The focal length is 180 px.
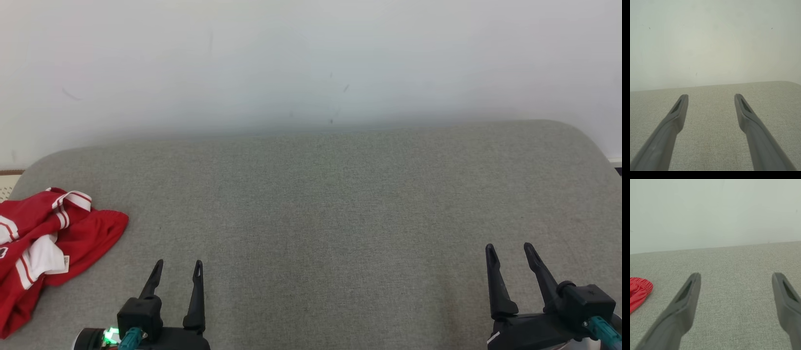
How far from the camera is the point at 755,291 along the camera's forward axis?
26.9cm

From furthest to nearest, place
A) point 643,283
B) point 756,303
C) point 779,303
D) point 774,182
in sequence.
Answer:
point 774,182, point 643,283, point 756,303, point 779,303

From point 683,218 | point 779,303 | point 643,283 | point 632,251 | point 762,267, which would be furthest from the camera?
point 632,251

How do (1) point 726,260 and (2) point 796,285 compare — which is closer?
(2) point 796,285

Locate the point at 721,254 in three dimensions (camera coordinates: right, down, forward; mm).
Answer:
(12, -22, 395)

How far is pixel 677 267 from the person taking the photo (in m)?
0.360

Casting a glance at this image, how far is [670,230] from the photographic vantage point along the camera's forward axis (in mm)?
583

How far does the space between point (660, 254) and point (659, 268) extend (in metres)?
0.073

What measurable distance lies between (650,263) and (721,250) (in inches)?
6.02

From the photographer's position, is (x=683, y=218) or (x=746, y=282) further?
(x=683, y=218)

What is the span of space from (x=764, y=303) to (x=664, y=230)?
43.6 cm

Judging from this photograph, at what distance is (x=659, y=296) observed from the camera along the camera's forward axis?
0.288 m

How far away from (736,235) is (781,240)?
0.154 meters

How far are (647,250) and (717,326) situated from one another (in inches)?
18.51

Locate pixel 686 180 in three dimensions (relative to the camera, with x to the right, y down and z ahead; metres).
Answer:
(-0.081, -0.236, 0.509)

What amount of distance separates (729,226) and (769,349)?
0.436 m

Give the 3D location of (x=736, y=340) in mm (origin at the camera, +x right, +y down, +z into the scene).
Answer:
(24, 87, 206)

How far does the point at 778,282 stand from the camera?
0.306 ft

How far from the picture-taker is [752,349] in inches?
7.65

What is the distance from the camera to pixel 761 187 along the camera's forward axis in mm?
510

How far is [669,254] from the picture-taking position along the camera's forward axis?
0.424 meters

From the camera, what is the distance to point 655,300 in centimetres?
28.3

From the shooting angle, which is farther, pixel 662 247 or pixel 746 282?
pixel 662 247
